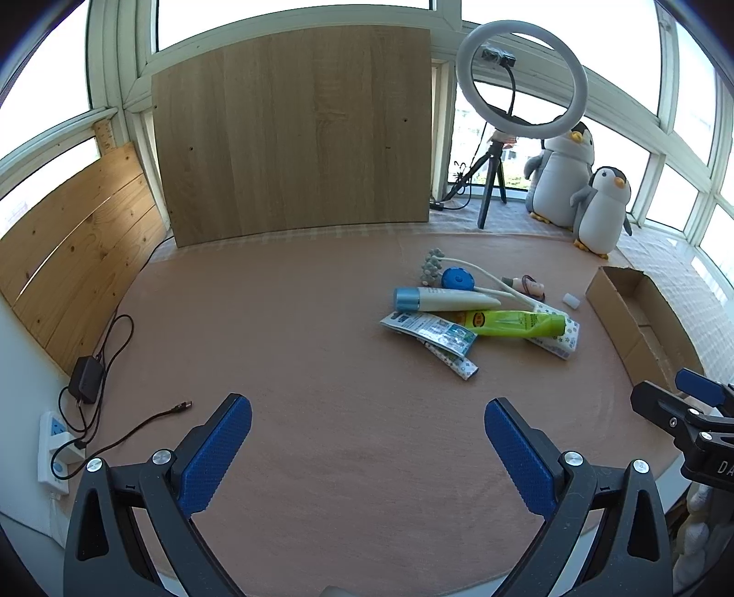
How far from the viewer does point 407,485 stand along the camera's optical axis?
0.744 ft

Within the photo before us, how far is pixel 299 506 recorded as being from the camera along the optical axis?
0.211 meters

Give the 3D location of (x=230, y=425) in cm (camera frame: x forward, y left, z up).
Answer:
(8.8, 5.0, -4.0)

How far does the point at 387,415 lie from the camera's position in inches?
10.98

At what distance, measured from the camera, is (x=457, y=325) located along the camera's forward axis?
0.340 metres

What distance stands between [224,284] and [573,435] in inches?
21.46

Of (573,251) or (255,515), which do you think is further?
(573,251)

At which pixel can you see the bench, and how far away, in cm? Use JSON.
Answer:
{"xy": [298, 349], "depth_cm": 33.7}

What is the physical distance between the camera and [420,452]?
0.819ft

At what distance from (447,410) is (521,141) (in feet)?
2.312

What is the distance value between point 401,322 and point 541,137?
47.0cm

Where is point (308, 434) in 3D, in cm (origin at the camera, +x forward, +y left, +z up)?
(26.3, 6.2, -12.3)

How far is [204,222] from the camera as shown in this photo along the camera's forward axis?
498mm

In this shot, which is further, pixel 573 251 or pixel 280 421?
pixel 573 251

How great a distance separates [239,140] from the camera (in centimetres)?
41.4

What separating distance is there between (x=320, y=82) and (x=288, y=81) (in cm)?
5.8

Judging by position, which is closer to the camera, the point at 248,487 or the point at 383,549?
the point at 383,549

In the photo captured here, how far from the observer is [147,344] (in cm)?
33.4
